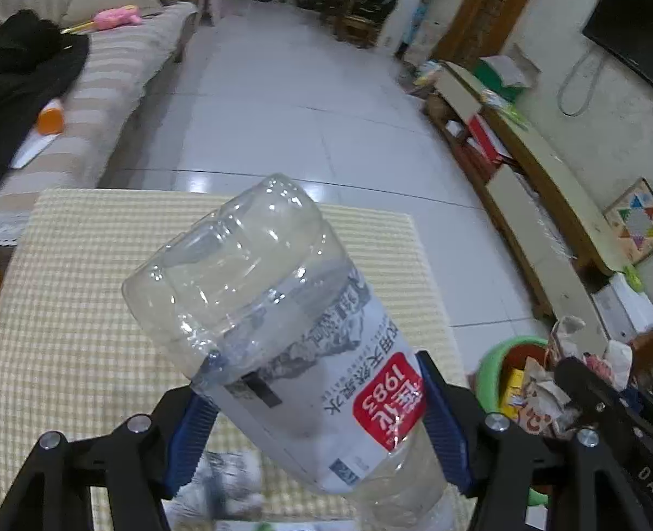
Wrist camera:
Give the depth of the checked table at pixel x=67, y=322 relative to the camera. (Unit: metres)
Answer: 0.257
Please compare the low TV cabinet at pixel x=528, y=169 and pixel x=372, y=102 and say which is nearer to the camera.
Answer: low TV cabinet at pixel x=528, y=169
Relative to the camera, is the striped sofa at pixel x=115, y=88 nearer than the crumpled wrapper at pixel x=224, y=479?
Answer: no
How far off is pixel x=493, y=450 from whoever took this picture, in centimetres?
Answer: 6.7
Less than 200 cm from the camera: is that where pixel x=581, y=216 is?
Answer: yes
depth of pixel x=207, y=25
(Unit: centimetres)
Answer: 206.9
